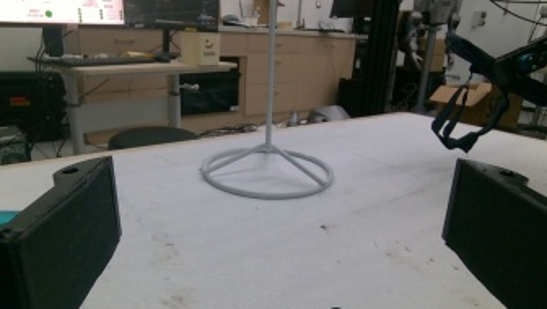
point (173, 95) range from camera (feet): 7
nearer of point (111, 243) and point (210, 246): point (111, 243)
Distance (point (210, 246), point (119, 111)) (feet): 6
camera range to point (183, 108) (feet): 9
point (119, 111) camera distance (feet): 6
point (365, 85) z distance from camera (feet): 5
